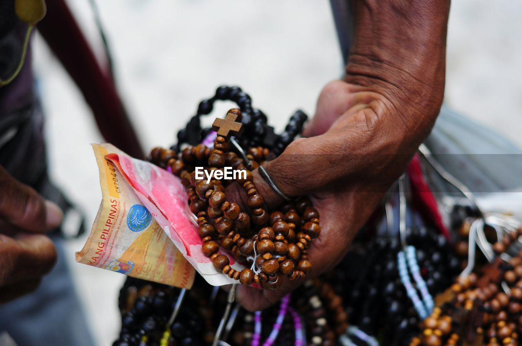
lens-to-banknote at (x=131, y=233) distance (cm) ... 38
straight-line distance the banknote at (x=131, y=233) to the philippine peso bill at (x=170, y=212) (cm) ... 3
